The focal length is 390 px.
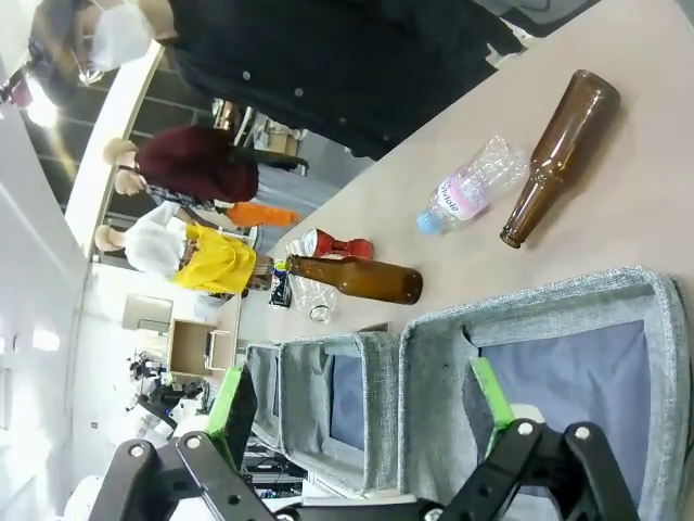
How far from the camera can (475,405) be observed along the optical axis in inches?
4.89

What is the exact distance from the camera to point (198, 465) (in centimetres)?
8.5

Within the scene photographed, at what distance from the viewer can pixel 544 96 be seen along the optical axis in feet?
1.288

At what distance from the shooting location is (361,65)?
62.3cm

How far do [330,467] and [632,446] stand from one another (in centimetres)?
45.7

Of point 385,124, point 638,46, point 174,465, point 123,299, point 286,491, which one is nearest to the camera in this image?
point 174,465

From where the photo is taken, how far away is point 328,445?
68.7cm

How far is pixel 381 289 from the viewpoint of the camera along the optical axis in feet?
1.760

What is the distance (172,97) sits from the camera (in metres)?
3.813

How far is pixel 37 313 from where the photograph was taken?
9.764 feet

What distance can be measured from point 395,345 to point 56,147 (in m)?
4.580

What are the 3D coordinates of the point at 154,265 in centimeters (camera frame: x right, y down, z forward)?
(-121.8, -1.6, 229.2)

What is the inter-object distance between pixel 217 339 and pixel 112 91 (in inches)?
124.38

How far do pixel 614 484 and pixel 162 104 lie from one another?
4686 mm

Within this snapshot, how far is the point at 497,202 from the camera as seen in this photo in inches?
17.61

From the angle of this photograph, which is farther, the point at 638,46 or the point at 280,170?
the point at 280,170

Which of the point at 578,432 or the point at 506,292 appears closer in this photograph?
the point at 578,432

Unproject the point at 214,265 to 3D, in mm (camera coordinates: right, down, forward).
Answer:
(-857, -16, 2438)

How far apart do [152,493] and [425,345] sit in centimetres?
38.3

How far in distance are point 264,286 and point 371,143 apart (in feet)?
6.554

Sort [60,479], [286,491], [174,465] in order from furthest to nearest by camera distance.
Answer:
[60,479] → [286,491] → [174,465]

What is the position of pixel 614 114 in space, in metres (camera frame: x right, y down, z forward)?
(0.262, -0.151, 0.306)

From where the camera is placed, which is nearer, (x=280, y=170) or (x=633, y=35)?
(x=633, y=35)
